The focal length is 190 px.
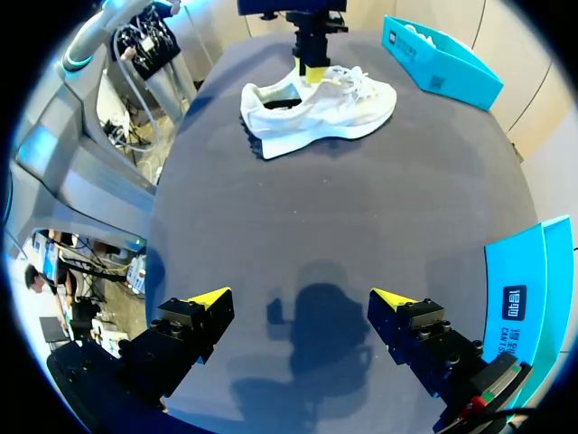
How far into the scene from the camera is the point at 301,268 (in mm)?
252

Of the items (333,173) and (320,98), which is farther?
(333,173)

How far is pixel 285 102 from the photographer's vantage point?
27.6cm

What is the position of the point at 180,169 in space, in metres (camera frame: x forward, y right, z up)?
(0.333, -0.257, 0.112)

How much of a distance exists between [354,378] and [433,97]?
62.6cm

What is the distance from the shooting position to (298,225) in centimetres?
26.9

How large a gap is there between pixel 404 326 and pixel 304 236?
0.20m

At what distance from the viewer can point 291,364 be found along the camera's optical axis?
0.21 metres

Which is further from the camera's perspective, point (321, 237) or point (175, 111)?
point (175, 111)

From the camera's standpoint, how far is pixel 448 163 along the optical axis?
0.27m

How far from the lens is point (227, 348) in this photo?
227 mm

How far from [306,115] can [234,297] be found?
279 millimetres

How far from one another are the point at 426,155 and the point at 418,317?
1.074 ft

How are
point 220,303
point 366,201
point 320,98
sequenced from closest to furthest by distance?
point 220,303
point 320,98
point 366,201

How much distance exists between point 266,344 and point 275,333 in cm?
2.4

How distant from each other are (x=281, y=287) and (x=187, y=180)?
0.27m

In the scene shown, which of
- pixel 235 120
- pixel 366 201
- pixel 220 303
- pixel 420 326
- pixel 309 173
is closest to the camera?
pixel 420 326

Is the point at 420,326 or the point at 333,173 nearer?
the point at 420,326

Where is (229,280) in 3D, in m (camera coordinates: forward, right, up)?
(0.257, -0.105, -0.086)

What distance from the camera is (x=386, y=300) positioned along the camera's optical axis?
90mm

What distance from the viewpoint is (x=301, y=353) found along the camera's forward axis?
8.53 inches

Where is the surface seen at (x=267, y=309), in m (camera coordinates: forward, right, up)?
(0.240, -0.046, -0.120)

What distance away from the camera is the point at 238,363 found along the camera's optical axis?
0.22m
